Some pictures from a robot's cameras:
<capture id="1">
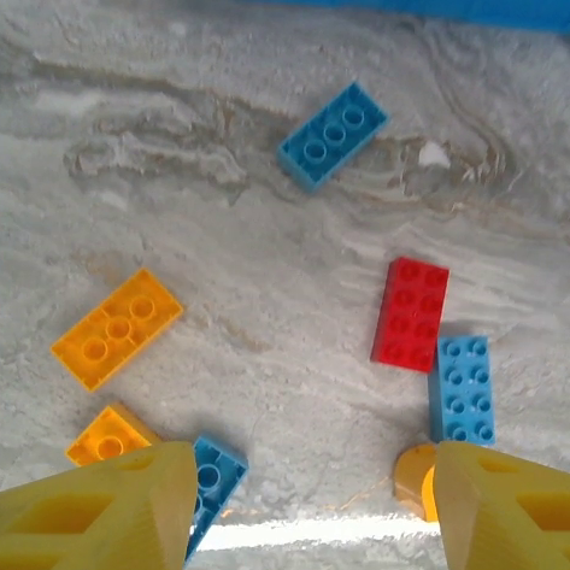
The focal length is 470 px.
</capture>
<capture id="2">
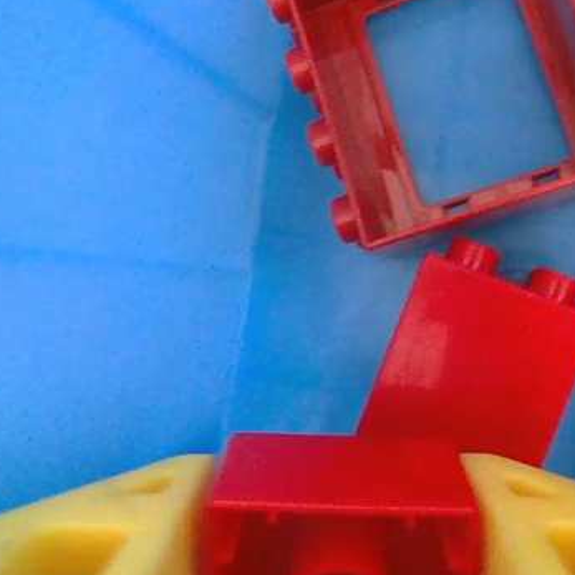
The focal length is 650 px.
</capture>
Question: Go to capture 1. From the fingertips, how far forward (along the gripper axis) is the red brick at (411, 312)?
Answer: 17.3 cm.

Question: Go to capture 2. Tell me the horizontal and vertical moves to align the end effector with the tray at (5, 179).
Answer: 4.2 cm left and 4.4 cm up.

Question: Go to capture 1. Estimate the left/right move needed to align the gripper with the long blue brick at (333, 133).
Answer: 1.1 cm right.

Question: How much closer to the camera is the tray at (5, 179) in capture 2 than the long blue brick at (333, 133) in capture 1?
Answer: 19.5 cm.

